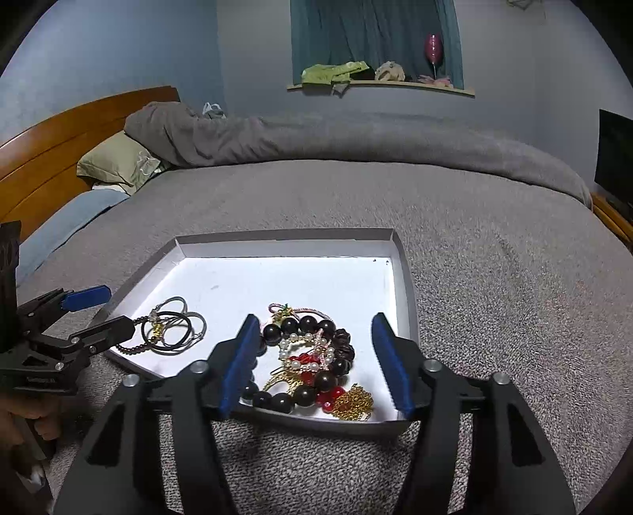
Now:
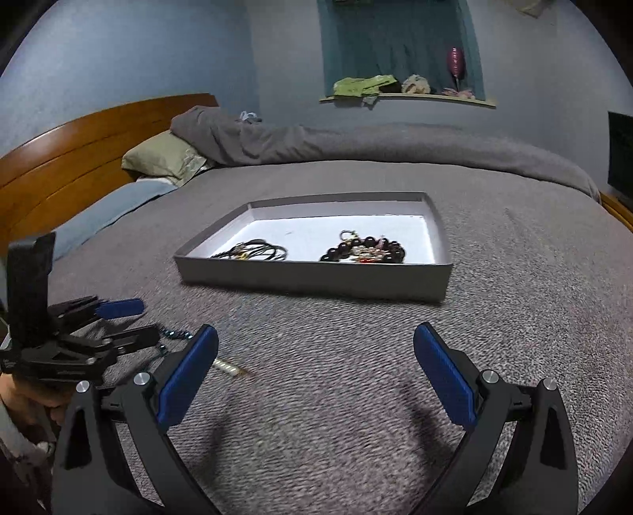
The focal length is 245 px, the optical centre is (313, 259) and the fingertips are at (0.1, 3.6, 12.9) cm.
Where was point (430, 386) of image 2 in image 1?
out of view
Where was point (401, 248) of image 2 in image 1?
[349, 349]
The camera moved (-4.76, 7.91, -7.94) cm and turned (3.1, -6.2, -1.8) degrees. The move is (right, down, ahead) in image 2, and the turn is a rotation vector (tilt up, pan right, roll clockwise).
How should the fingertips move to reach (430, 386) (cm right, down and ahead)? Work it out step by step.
Match in image 1: out of view, so can't triangulate
Depth ≈ 12.0 cm
Right of the camera ≈ 7.0 cm
Down from the camera ≈ 7.6 cm
Offset = (right, down, depth) - fingertips = (7.0, 7.6, 12.0) - (0.1, 3.6, 12.9) = (6.9, 4.0, -0.9) cm
Is that point where the fingertips would close? no
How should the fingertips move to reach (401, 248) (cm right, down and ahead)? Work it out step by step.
Match in image 1: (349, 349)
Lens distortion: small
With the camera's turn undone = (349, 349) rotated by (-3.1, 6.2, 1.8) degrees = (375, 368)
Parallax in y = 368 - 248 = 120 px
Pixels from centre = 368 - 259 = 109 px
Depth = (focal length * move down - pixels from centre * move ahead) / parallax = (245 * 7.91 - 109 * (-7.94)) / 120 = (1937.95 - (-865.46)) / 120 = 2803.41 / 120 = 23.4 cm
Right of the camera ≈ 8.8 cm
Down from the camera ≈ -1.1 cm
Offset = (right, down, depth) - fingertips = (8.8, -1.1, 23.4) - (0.1, 3.6, 12.9) = (8.7, -4.7, 10.5) cm
Is that point where the fingertips would close? no
